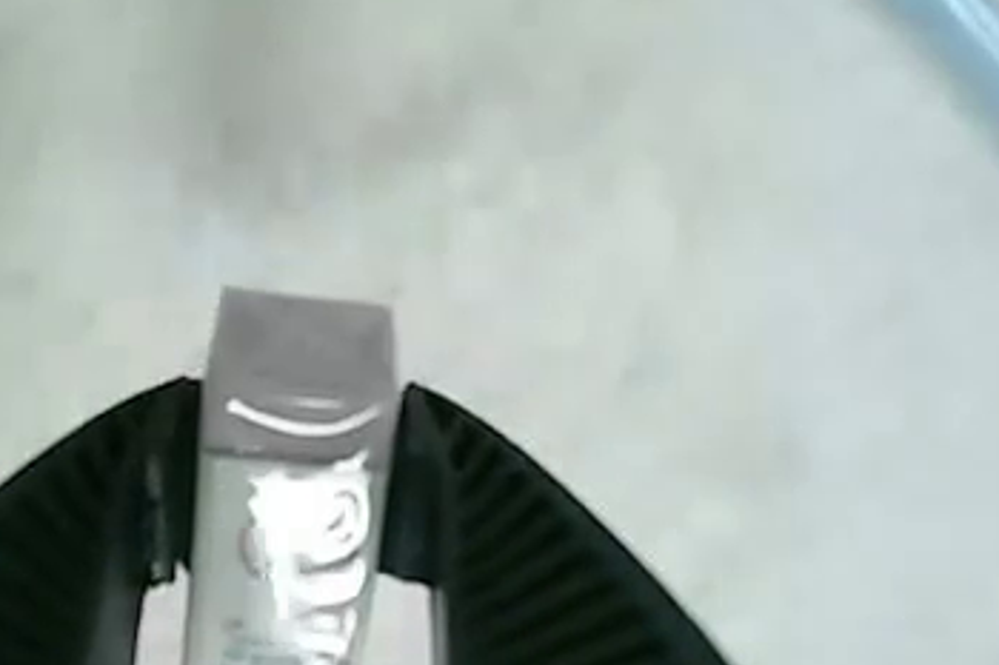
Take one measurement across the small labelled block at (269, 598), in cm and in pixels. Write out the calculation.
Real span ≈ 1.8 cm
Opposite edges: (192, 590), (368, 609)
Apparent span = √((368 - 192)² + (609 - 590)²) = 177 px
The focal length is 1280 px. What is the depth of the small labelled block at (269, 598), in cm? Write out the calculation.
Distance = focal length · real span / apparent span = 1280 · 1.8 / 177 = 13.0 cm
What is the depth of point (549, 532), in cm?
11.1
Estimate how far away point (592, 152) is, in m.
0.176
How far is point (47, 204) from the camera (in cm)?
18.1
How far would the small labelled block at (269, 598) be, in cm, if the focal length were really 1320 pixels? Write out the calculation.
Distance = focal length · real span / apparent span = 1320 · 1.8 / 177 = 13.4 cm
